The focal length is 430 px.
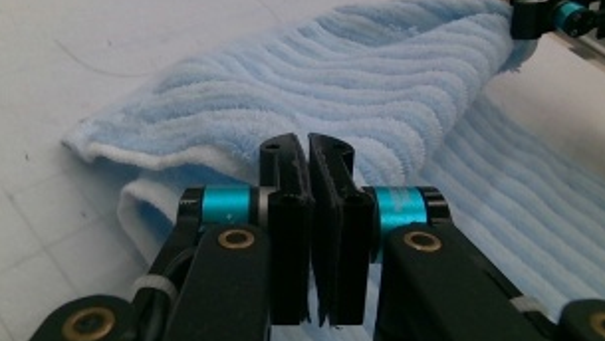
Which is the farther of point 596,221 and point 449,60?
point 596,221

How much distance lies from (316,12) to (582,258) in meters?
0.22

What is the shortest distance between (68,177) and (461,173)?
196 millimetres

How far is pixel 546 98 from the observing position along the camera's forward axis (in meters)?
0.37

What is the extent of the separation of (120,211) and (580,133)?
13.49 inches

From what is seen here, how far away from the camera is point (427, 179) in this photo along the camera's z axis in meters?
0.23

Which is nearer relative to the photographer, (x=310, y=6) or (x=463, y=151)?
(x=463, y=151)

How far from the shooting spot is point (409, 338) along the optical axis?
72mm

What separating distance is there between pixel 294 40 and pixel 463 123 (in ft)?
0.41

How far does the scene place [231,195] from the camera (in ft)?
0.28

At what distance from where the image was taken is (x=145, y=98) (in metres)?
0.16

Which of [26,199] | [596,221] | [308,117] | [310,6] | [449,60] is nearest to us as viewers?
[26,199]

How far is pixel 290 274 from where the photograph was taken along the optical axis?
0.266 feet

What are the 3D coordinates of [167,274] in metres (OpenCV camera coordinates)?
(-0.022, 0.017, 0.068)

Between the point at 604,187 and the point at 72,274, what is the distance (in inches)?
12.50

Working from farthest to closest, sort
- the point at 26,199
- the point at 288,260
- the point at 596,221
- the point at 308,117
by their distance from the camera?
the point at 596,221 > the point at 308,117 > the point at 26,199 > the point at 288,260

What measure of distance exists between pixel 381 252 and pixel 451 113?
154 mm

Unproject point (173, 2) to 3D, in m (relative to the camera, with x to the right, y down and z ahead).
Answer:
(-0.078, -0.102, 0.250)

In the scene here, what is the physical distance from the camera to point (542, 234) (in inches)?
9.33

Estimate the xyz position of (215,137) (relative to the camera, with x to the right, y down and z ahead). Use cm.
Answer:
(-2.9, -1.1, 13.8)

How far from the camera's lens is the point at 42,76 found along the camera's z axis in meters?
0.17

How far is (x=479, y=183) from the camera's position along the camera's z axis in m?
0.25

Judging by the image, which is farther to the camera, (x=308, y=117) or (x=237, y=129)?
(x=308, y=117)
